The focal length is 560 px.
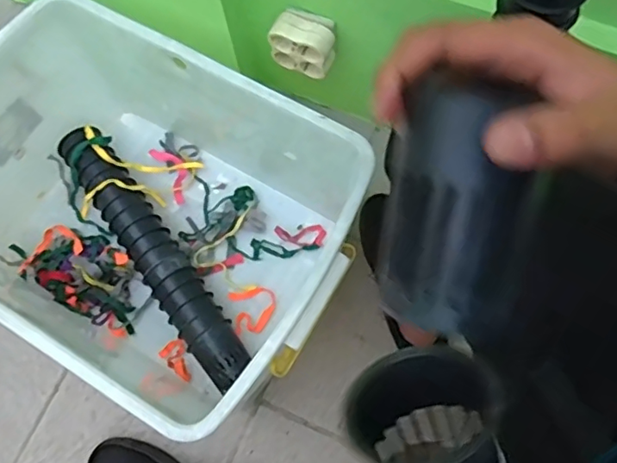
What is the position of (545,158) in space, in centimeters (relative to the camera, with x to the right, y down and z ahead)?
(8.8, -2.7, 20.4)

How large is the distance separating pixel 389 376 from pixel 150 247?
1.904 ft

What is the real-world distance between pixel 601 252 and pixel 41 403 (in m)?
0.780

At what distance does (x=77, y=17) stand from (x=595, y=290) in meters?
0.694

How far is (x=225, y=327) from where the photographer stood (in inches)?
30.56

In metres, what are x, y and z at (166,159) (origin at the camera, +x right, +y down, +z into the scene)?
(-0.231, -0.117, 0.905)

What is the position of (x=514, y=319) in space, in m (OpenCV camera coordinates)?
(0.150, 0.063, 0.407)

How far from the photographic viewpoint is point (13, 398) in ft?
2.720

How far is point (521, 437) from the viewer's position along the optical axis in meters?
0.404

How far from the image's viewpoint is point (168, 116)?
0.866 m

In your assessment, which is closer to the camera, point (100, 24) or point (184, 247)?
point (100, 24)

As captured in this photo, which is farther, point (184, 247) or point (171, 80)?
point (184, 247)

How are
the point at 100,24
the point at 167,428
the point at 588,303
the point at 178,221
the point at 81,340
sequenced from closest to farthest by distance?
the point at 588,303 → the point at 167,428 → the point at 100,24 → the point at 81,340 → the point at 178,221

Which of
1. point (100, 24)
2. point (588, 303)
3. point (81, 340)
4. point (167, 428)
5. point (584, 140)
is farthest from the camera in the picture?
point (81, 340)

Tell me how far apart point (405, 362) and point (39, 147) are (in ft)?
2.451

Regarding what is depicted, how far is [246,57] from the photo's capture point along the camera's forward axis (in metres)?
0.886

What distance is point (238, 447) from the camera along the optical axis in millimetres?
801

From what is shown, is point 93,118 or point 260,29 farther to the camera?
point 93,118

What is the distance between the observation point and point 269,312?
82.6 cm

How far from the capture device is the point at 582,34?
61.8 centimetres

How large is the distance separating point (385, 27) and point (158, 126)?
41.4cm

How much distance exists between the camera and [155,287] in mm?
806

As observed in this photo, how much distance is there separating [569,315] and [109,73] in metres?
0.714
